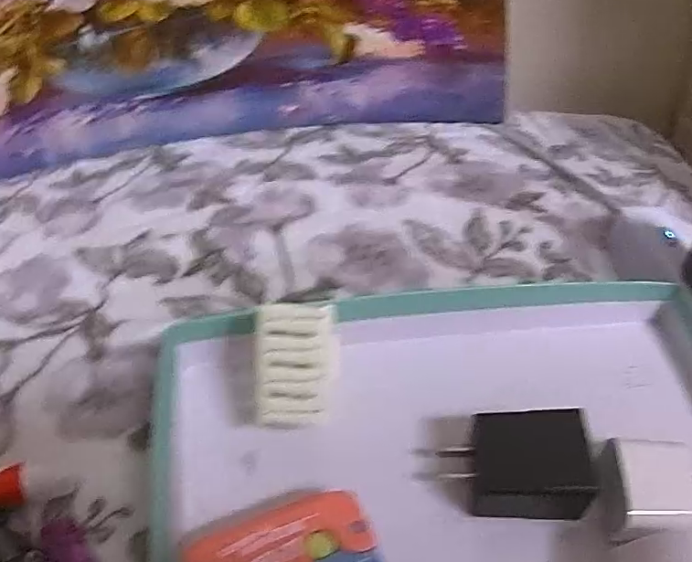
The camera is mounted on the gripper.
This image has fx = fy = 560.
> Tell which is farther away: the surface at column 569, row 285 or the black charger @ column 528, row 463.
The surface at column 569, row 285.
> how far away is the surface at column 367, row 382 from the camera in this shot
Roughly is fine.
270 millimeters.
> distance from the black charger @ column 528, row 463 to the surface at column 450, row 493? Roughly is fine.
40 millimeters.
> Depth reading at the surface at column 79, row 248? Roughly is fine.
351 millimeters.
